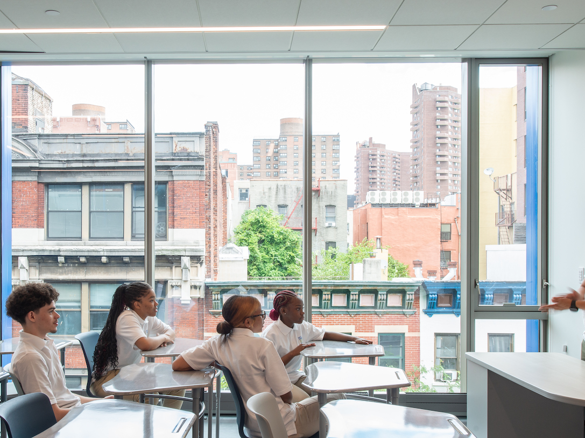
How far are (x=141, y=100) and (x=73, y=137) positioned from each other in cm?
74

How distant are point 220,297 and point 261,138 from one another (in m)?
1.50

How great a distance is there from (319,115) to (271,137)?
47cm

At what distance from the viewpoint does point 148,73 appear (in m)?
4.26

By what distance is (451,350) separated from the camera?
459 cm

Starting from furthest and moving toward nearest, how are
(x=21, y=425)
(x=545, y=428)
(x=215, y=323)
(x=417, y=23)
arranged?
(x=215, y=323) > (x=417, y=23) > (x=545, y=428) > (x=21, y=425)

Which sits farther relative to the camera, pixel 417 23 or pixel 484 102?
pixel 484 102

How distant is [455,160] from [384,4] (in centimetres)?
178

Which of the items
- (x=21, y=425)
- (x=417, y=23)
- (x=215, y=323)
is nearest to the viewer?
(x=21, y=425)

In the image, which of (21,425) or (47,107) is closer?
(21,425)

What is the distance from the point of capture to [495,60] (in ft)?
15.3

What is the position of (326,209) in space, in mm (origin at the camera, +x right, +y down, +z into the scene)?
(289, -88, 4457)

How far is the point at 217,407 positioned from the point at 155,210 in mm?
1909

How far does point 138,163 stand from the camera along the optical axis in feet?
14.1

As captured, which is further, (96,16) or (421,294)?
(421,294)

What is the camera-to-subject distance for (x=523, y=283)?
469cm

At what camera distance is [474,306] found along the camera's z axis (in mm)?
4568

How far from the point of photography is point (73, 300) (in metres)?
4.34

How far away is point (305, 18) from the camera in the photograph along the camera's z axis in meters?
3.52

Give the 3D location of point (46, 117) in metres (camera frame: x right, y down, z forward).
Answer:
(-2.31, -0.96, 4.27)

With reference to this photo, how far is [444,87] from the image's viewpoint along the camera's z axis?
15.3ft

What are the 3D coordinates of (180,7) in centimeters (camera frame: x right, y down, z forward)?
(-77, -145, 323)

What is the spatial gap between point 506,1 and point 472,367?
2.34 metres
